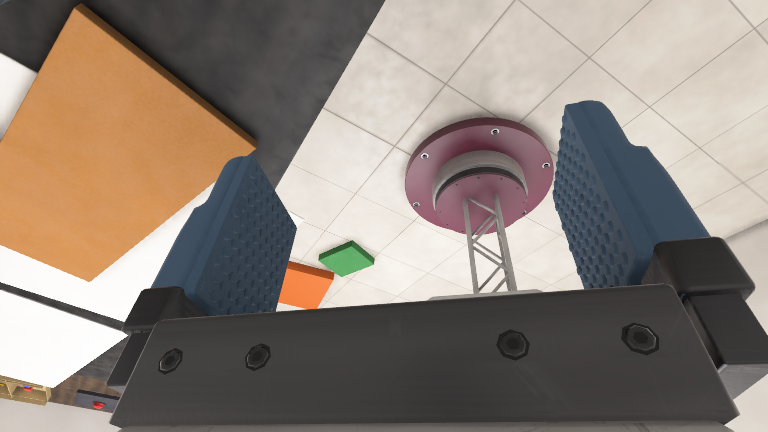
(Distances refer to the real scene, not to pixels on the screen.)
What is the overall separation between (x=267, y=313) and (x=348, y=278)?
2079mm

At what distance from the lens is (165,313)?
0.087 metres

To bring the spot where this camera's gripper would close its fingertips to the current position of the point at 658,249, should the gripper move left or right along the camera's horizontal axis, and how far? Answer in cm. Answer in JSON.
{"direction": "right", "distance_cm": 4.3}

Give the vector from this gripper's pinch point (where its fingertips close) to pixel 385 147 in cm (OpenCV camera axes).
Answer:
(-0.2, -24.1, 130.7)

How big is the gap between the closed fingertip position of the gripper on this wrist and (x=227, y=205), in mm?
57

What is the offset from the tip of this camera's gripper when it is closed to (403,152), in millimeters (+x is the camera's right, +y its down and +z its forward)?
(65, -225, 1321)

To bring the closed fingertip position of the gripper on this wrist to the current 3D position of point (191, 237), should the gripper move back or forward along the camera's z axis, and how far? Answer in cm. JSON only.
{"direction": "back", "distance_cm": 2.7}

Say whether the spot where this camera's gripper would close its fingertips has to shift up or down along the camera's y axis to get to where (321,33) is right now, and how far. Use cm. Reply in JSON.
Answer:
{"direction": "up", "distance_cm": 17.7}

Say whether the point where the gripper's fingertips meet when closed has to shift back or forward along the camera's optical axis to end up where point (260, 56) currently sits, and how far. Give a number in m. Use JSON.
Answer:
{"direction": "forward", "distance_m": 0.296}

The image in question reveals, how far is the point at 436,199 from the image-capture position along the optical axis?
1.416 m

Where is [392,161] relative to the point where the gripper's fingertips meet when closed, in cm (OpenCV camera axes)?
(2.5, -19.6, 135.6)

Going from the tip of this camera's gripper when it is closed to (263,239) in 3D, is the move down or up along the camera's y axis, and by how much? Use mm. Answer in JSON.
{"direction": "down", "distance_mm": 21}

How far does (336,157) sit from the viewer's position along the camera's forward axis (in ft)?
4.873

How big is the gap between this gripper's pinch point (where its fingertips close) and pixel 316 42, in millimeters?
339

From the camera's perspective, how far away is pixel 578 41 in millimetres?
1117

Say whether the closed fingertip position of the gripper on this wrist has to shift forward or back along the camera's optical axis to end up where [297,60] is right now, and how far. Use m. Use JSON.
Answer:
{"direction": "forward", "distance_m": 0.297}

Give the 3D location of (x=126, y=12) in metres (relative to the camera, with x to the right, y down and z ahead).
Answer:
(-0.265, -0.210, 0.398)

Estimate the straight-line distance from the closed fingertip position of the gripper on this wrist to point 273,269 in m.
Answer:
0.055

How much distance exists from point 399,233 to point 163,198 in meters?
1.296

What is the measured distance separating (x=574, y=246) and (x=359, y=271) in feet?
6.493
